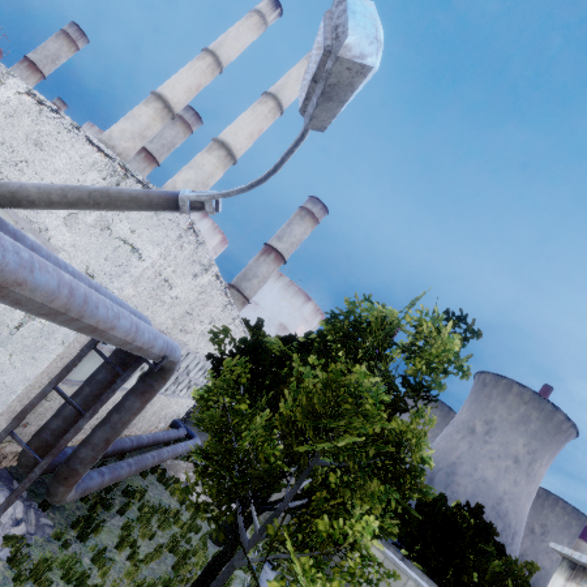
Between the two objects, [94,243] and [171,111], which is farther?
[171,111]

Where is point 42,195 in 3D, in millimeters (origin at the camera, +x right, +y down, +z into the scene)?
(-2774, -1098, 4615)

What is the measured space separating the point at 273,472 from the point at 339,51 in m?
7.86

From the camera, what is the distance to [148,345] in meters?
7.61

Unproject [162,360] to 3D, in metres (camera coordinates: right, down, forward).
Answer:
(-2.65, 1.34, 8.50)

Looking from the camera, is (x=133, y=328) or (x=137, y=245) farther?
(x=137, y=245)

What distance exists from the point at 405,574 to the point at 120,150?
117ft

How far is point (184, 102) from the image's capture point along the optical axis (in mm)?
35515

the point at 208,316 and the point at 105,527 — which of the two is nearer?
the point at 105,527

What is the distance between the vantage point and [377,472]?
362 inches

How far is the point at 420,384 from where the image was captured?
9.23 meters

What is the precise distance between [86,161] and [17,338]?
15.9 ft

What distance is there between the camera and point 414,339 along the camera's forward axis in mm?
10184

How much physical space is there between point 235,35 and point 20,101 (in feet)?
99.8

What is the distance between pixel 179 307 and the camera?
14.0 m

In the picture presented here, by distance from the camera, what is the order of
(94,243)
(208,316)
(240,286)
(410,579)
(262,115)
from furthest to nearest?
(240,286)
(262,115)
(410,579)
(208,316)
(94,243)

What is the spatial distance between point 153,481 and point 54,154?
13738 mm

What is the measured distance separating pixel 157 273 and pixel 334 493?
6.92 m

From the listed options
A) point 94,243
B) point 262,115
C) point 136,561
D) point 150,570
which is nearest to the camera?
point 94,243

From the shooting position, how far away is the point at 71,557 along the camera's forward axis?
9908mm

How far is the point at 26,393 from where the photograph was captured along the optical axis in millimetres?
9710

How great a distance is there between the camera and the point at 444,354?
30.4 feet

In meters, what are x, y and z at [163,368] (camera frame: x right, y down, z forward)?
(-3.05, 1.75, 9.90)
